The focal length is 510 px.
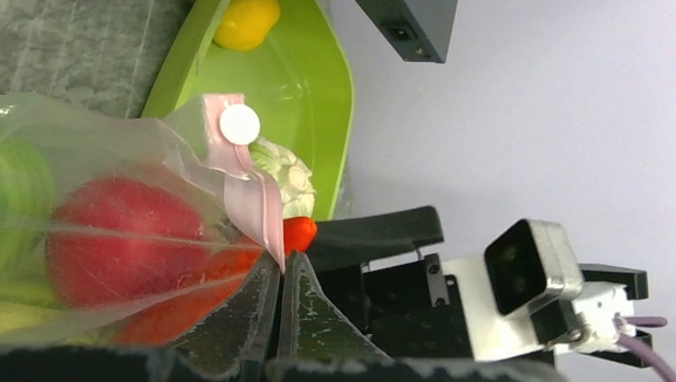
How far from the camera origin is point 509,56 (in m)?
0.771

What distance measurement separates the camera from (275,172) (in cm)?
55.4

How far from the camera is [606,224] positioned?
2.408ft

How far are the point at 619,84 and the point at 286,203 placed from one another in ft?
1.618

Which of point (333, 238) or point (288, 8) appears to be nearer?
point (333, 238)

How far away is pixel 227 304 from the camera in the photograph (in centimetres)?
9.8

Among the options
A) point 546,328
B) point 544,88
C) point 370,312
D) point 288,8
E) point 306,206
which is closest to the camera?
point 546,328

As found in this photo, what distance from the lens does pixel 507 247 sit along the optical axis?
0.885 ft

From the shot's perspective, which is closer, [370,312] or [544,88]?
[370,312]

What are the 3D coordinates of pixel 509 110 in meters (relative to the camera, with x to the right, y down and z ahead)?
(0.256, -0.120, 0.778)

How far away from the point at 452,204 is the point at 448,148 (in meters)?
0.091

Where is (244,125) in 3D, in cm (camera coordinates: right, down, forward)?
(-3.5, -2.4, 18.9)

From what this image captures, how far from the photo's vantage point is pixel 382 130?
2.855 feet

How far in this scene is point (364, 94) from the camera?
2.877 ft

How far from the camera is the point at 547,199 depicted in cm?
76.5

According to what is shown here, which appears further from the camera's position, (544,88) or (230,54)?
(544,88)

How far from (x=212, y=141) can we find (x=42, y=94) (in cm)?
29.1

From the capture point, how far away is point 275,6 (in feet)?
1.963

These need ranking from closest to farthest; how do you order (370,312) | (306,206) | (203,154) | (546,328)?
(203,154)
(546,328)
(370,312)
(306,206)

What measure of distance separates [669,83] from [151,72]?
2.131ft

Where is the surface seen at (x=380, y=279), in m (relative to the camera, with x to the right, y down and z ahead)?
(0.024, 0.051, 0.295)

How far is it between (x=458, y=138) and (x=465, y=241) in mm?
165

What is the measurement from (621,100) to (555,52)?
4.35 inches
